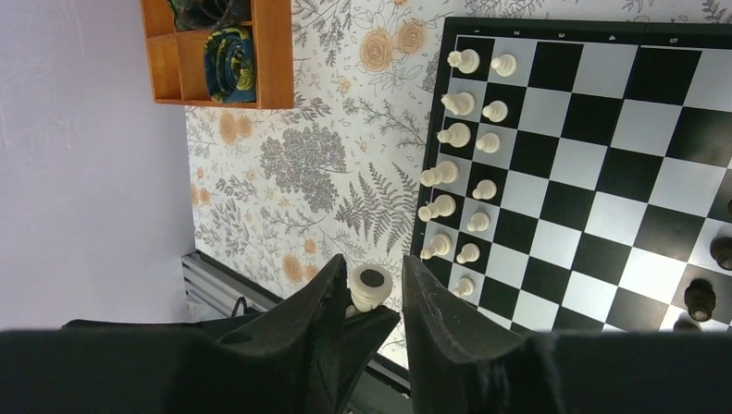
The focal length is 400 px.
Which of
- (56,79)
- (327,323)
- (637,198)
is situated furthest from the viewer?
(56,79)

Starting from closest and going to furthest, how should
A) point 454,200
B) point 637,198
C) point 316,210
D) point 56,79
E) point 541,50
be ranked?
point 637,198, point 541,50, point 454,200, point 316,210, point 56,79

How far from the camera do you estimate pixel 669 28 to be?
0.765 feet

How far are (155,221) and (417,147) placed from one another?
524mm

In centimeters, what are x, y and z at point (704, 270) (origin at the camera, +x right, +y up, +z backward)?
(21.4, -4.0, -24.4)

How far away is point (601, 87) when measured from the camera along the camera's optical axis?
0.857ft

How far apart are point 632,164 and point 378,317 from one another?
0.209 m

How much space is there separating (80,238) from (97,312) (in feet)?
0.440

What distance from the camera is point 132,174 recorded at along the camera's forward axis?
0.647 m

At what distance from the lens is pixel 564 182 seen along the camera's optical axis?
28.7cm

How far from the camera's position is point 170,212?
0.711 meters

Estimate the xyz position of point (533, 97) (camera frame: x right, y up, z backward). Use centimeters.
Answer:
(12.3, 8.0, -29.0)

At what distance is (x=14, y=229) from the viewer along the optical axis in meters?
0.549

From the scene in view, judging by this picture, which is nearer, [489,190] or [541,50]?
[541,50]

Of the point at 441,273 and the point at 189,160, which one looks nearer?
the point at 441,273

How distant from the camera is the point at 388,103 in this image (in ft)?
1.284

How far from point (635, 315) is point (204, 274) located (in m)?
0.628

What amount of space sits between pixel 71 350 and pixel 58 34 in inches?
26.27

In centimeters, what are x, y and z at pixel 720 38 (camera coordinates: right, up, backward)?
(20.0, 9.6, -22.0)

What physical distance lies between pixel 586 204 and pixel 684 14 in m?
0.130

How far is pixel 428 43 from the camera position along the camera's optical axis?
35.2 centimetres

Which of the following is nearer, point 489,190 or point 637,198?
point 637,198

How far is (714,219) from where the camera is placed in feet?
0.774
